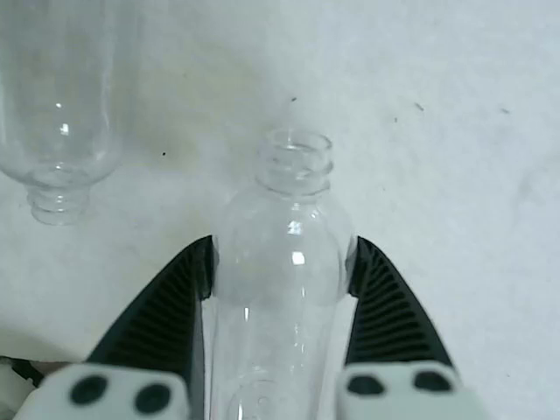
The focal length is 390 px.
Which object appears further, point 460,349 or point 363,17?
point 460,349

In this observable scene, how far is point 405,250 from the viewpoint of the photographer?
0.163m

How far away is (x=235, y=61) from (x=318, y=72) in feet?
0.093

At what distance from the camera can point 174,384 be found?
0.074 m

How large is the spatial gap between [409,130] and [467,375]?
129 millimetres

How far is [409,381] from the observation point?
0.076 m

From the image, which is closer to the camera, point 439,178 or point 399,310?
point 399,310

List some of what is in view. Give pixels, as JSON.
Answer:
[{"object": "held bottle", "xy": [281, 210]}]

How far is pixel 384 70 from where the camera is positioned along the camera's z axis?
0.132 meters

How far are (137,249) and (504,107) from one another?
15.5cm

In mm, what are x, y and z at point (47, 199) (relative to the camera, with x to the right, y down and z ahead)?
(-102, -4, 169)

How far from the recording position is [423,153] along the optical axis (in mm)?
144

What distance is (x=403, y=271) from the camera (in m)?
0.168

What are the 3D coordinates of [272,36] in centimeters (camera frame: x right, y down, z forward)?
(-0.5, -5.7, 13.0)

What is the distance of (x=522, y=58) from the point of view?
126 millimetres

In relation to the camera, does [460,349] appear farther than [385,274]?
Yes

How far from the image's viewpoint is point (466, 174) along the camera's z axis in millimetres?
146

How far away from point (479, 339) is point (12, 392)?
0.247 meters
